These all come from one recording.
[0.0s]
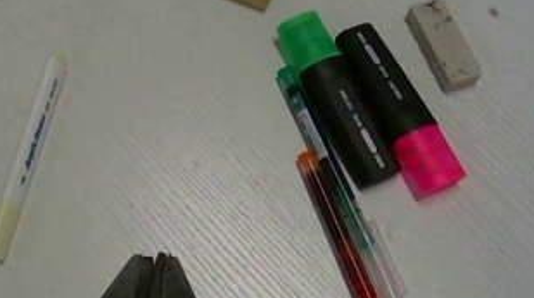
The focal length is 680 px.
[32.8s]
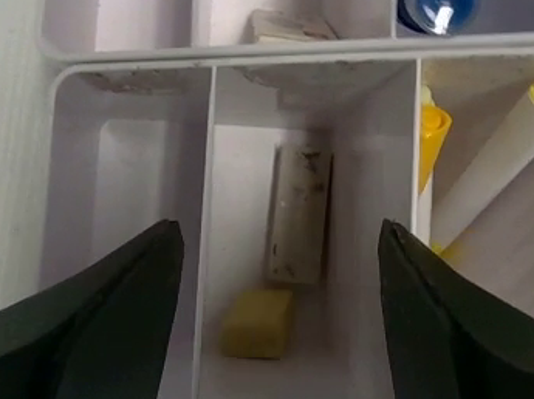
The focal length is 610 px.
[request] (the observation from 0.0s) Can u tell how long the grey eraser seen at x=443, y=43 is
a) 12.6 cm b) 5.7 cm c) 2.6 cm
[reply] b
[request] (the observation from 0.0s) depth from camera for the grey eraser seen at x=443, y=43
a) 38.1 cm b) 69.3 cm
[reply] a
